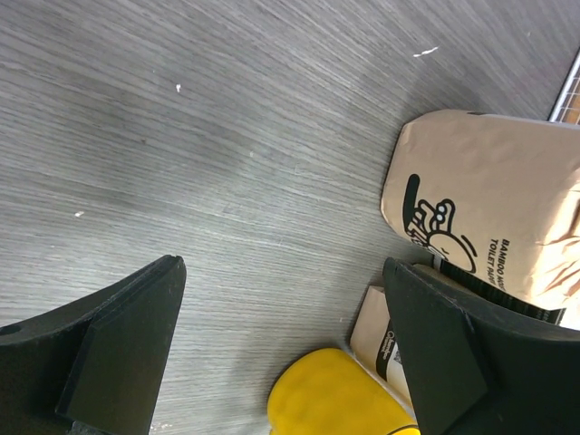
the printed tan roll at pixel x=482, y=190 offset left or right:
right: 4.2 inches
end effector to the printed tan roll at pixel x=482, y=190 axial:
2.0 inches
